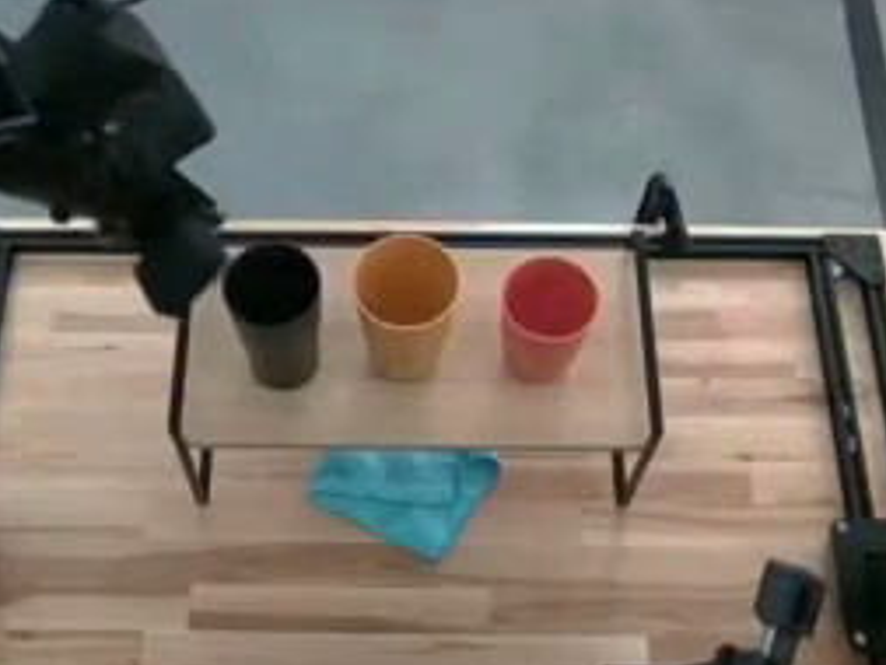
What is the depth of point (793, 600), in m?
0.551
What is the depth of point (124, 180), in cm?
72.7
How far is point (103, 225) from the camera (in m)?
0.757
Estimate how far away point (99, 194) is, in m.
0.718
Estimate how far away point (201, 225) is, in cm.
73.1
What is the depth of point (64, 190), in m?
0.700
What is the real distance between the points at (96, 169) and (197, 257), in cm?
8.3
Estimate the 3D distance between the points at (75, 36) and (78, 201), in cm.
11.5
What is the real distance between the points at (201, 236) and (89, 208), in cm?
7.6
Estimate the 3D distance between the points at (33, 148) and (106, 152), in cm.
5.4
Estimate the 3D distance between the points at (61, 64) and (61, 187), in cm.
8.4
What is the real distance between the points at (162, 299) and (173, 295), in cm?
0.7
